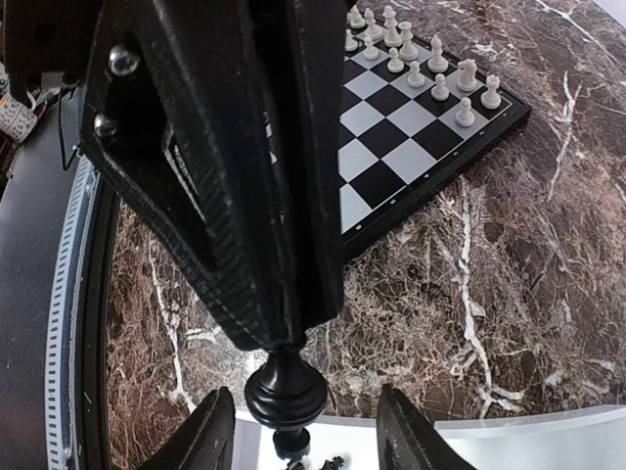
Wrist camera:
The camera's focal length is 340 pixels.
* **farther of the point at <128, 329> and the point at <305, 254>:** point at <128, 329>
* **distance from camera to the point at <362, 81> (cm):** 30
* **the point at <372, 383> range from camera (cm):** 21
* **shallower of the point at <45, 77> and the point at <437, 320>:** point at <45, 77>
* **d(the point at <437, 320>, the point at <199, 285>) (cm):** 19
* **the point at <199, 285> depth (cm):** 7
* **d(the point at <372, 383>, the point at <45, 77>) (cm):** 23
